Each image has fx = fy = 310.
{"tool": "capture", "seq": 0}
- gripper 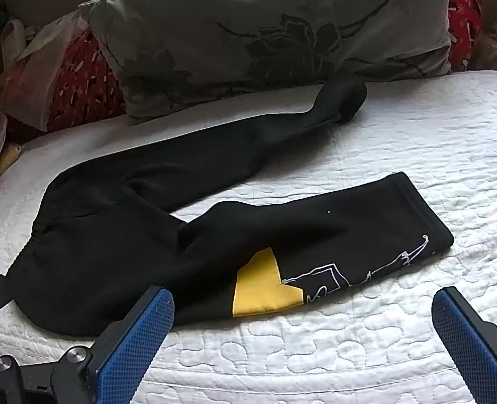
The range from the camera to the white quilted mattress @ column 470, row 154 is 30 centimeters.
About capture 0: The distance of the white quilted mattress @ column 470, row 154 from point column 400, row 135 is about 10 centimeters.
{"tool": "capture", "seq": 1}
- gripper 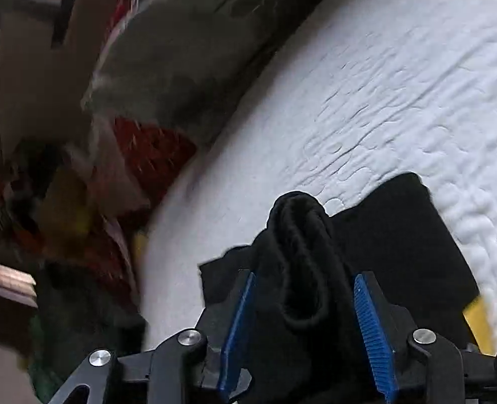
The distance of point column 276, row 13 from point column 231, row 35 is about 7 centimeters.
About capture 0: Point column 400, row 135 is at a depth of 36 centimeters.
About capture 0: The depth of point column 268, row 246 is 28 centimeters.
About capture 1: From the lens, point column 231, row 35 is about 38 centimeters away.
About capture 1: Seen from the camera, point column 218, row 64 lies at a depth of 42 centimeters.
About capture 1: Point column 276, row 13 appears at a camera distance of 35 centimeters.
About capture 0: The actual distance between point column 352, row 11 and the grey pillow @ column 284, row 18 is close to 11 centimeters.
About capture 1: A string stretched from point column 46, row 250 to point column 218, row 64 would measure 101 centimeters.
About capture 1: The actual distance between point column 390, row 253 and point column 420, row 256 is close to 2 centimeters.
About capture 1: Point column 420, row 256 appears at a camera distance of 17 centimeters.
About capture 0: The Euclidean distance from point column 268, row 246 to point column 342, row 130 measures 21 centimeters.
